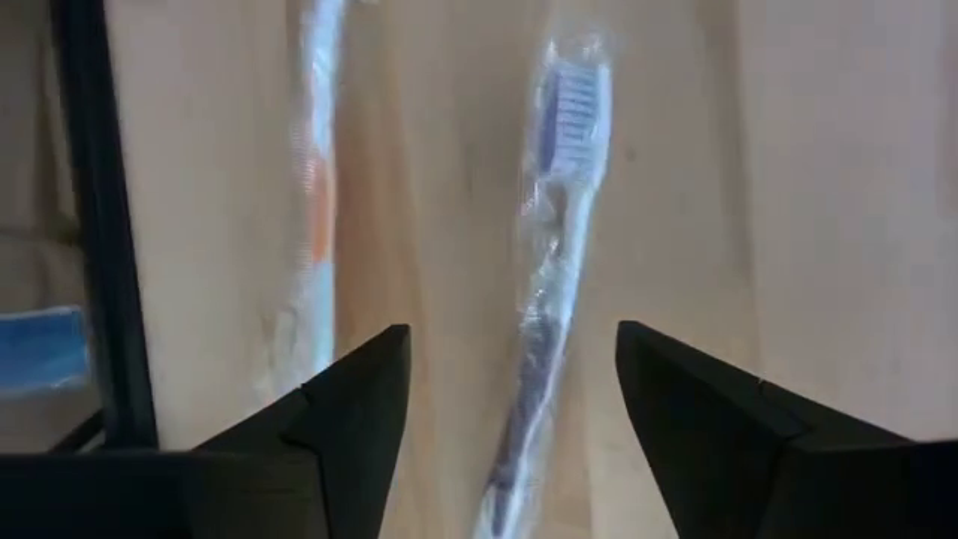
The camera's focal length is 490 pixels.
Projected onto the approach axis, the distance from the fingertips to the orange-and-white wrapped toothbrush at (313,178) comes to 4.9 centimeters.
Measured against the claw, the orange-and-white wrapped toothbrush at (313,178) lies left.
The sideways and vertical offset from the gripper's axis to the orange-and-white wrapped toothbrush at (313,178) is 5.9 centimeters left and 2.9 centimeters up.
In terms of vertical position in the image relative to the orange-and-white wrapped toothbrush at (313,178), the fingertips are further down.
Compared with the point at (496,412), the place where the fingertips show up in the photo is higher.
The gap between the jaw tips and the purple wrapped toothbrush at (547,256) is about 3.4 centimeters.
